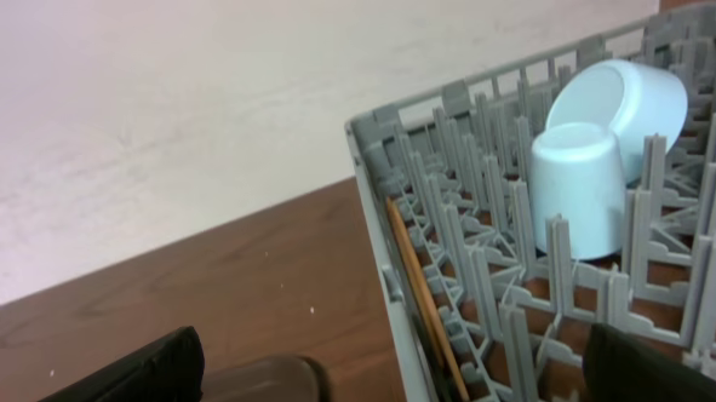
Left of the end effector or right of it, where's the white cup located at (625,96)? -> right
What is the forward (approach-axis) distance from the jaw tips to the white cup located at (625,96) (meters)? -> 0.253m
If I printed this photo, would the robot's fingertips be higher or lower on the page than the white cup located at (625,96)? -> lower
